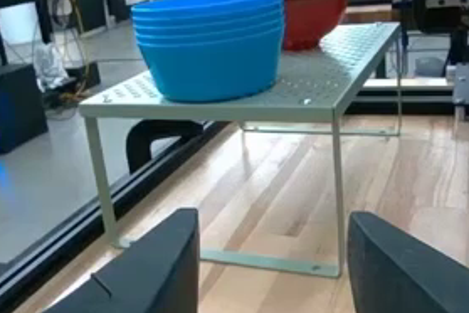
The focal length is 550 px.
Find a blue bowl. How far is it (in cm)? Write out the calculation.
Location: (217, 71)
Edges: (152, 76), (277, 59)
Apparent size = sqrt((277 - 152)**2 + (76 - 59)**2) = 126 px
Actual size ~ 9.8 cm
Distance = focal length * actual size / apparent size = 550 * 9.8 / 126 = 42.8 cm
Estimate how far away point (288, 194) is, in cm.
56.7
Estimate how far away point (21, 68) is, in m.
3.656
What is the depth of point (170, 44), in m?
0.390
